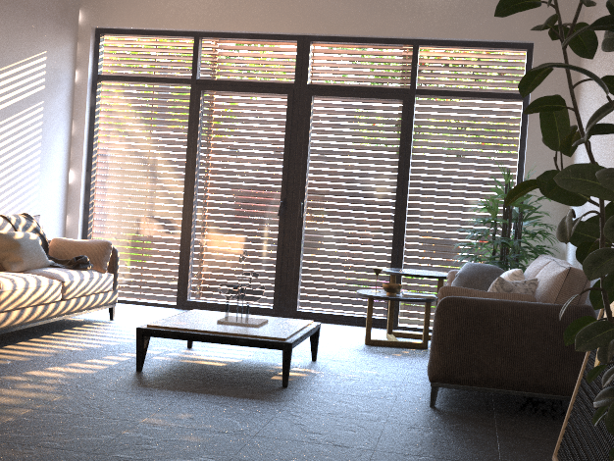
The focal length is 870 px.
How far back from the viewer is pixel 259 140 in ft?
29.7

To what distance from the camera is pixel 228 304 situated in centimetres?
617

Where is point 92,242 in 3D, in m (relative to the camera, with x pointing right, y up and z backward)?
(-1.93, -0.11, -7.81)

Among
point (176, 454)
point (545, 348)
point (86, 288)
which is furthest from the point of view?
point (86, 288)

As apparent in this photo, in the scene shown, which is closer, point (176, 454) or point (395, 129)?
point (176, 454)

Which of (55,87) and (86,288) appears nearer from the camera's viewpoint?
(86,288)

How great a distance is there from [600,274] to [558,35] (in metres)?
1.06

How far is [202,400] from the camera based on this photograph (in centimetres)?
502

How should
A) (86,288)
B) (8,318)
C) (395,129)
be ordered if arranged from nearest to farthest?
(8,318) → (86,288) → (395,129)

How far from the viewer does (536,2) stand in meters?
3.01

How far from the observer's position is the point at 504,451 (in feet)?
14.3

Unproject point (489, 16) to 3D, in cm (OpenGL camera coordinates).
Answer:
(177, 208, -843)

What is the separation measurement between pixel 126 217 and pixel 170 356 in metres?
3.30

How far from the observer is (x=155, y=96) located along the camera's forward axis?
9253 millimetres

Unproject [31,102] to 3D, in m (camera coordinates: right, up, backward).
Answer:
(-2.65, 1.23, -8.37)

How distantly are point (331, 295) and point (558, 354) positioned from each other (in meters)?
4.03

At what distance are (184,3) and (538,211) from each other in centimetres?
417

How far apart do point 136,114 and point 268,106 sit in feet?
4.73

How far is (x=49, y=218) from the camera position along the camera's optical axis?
29.2 ft

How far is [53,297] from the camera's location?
6735 millimetres

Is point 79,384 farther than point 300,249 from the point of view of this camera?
No

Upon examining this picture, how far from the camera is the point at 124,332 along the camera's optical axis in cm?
734

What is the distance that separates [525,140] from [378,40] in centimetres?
177
